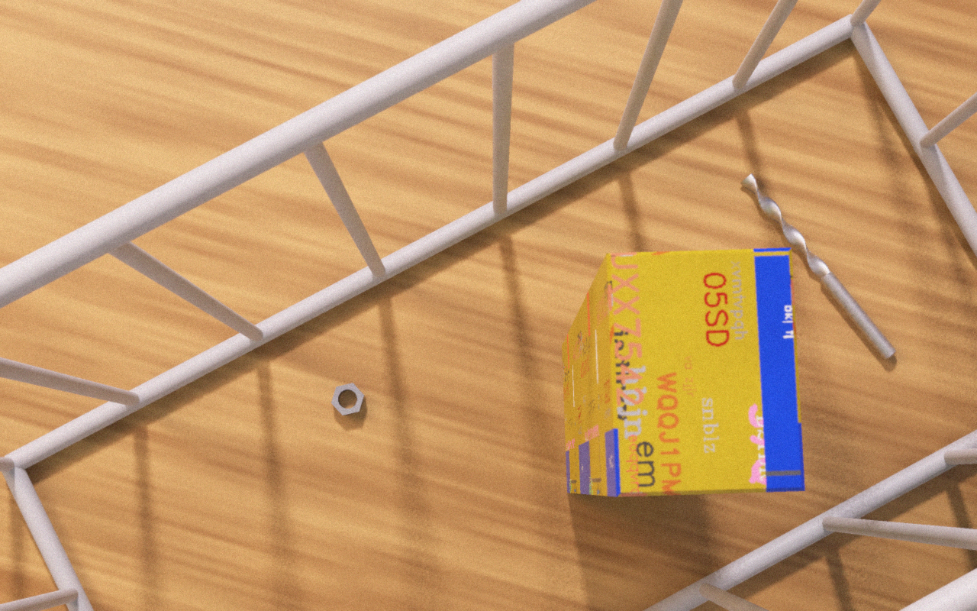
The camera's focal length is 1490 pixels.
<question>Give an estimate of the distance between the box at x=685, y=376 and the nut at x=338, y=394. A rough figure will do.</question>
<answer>213 millimetres</answer>
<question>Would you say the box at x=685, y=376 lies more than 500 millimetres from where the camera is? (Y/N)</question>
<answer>N</answer>
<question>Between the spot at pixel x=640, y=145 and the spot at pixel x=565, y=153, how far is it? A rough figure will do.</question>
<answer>25 millimetres</answer>
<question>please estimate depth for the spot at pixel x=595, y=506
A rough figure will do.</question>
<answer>487 millimetres</answer>
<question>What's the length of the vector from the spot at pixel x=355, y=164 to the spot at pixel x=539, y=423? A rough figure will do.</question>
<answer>107 millimetres</answer>
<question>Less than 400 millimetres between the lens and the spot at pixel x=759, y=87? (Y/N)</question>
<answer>N</answer>
